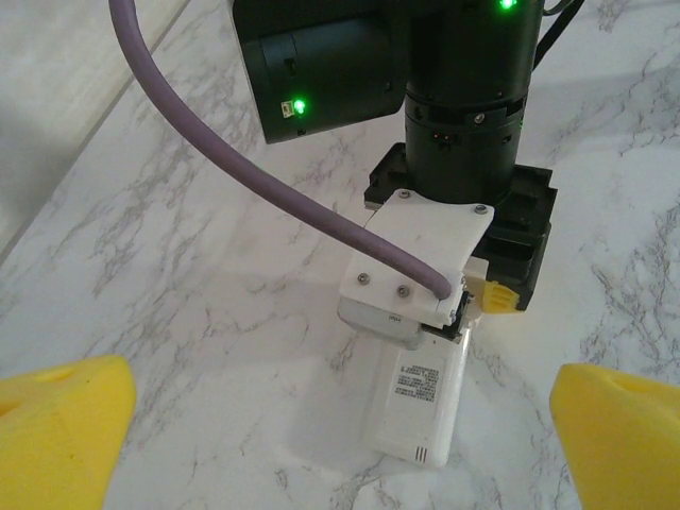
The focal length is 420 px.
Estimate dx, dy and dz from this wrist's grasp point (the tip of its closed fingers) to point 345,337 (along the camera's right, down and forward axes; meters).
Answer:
(0.005, 0.036, 0.228)

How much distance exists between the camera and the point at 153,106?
560mm

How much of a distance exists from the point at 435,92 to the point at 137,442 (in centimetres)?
33.5

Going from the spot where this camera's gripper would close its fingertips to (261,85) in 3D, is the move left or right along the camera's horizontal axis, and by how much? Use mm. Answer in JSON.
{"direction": "left", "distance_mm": 28}

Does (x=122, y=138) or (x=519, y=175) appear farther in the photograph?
(x=122, y=138)

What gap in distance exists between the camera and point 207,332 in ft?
1.19

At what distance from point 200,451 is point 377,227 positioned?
23.0 centimetres

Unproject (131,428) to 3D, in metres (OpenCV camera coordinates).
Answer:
(-0.170, 0.144, 0.338)

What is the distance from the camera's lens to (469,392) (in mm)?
279

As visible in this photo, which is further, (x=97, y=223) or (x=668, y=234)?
(x=97, y=223)

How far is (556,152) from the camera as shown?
1.145ft

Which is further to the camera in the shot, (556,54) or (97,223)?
(97,223)

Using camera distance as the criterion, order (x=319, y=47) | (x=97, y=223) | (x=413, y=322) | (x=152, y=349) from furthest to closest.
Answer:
(x=97, y=223) > (x=152, y=349) > (x=413, y=322) > (x=319, y=47)

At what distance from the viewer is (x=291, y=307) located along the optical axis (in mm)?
350

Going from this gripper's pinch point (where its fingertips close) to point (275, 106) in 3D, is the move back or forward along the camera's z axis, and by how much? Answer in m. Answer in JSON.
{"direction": "forward", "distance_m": 0.057}

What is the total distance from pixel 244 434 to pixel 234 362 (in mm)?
57

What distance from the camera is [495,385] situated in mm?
277

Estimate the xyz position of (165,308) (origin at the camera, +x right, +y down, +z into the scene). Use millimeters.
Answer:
(-162, 52, 387)

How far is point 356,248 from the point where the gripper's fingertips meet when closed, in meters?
0.05

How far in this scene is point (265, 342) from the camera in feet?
1.12

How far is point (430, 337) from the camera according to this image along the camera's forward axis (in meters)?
0.29

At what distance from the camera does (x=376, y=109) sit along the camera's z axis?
0.17 m

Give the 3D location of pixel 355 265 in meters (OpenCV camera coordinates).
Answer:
(0.008, 0.006, 0.202)

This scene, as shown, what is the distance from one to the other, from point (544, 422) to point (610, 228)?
0.493 ft

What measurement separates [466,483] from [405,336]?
13.3 cm

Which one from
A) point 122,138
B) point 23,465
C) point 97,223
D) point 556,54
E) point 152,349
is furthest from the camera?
point 122,138

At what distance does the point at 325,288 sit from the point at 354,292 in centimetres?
15.4
